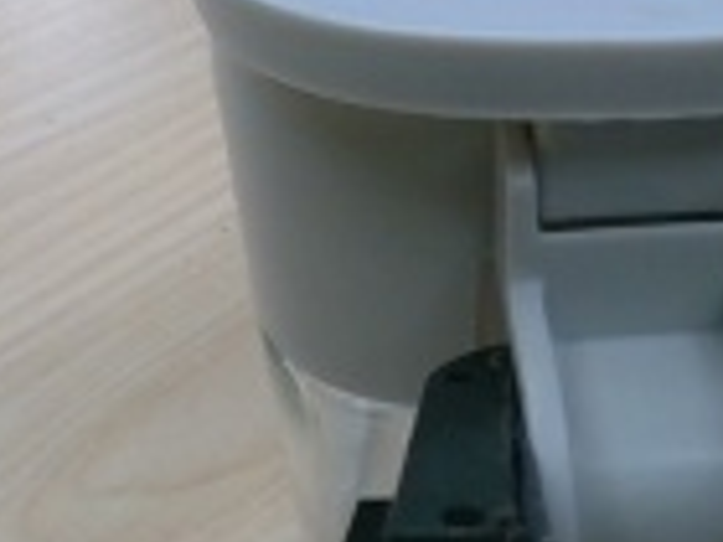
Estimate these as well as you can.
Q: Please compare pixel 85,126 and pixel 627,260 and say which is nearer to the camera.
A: pixel 627,260
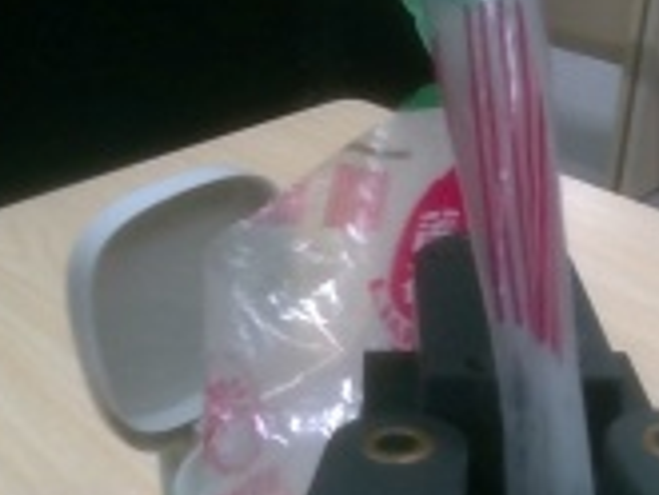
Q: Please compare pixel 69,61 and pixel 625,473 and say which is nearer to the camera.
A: pixel 625,473
